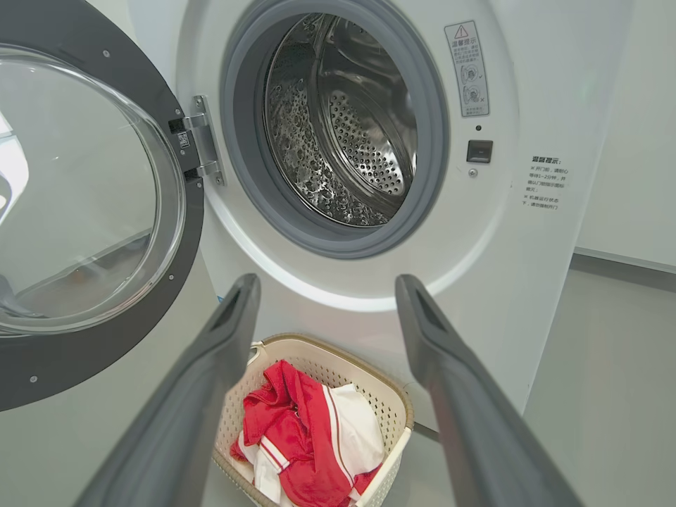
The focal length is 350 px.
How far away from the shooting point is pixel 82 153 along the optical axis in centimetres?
41.7

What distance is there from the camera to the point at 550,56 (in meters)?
0.28

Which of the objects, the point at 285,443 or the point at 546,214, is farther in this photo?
the point at 285,443

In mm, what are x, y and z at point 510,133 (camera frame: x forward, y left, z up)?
(330, -155, 108)

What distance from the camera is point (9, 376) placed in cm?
33.1

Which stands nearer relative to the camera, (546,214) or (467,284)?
(546,214)

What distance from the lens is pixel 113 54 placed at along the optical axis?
432 mm

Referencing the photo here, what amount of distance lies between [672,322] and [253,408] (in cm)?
87.7

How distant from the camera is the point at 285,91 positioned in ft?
1.59

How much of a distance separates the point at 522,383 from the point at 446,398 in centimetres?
41.5

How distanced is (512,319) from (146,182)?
1.667 feet

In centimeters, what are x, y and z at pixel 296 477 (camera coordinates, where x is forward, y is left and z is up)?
(44.7, 5.8, -30.8)

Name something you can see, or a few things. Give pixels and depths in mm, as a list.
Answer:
- washing machine [498, 282]: 381 mm

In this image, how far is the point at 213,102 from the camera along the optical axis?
50.4 cm

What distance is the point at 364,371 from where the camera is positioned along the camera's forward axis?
1.731ft

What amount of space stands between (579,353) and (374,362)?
1.503 feet

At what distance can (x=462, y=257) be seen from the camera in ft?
1.33

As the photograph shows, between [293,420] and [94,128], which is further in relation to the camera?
[293,420]
